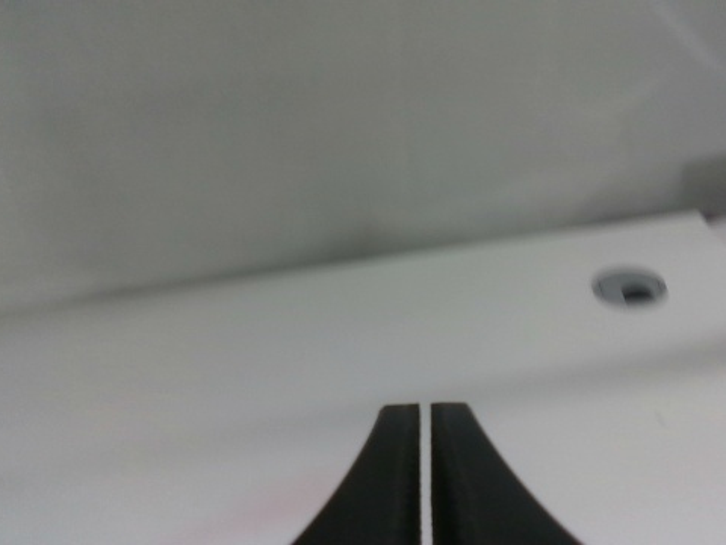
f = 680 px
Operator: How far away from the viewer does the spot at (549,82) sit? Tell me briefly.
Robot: Approximately 59.9 centimeters.
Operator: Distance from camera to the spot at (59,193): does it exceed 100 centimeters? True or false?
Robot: False.
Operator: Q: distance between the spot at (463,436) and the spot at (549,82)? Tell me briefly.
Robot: Estimated: 55.5 centimeters.
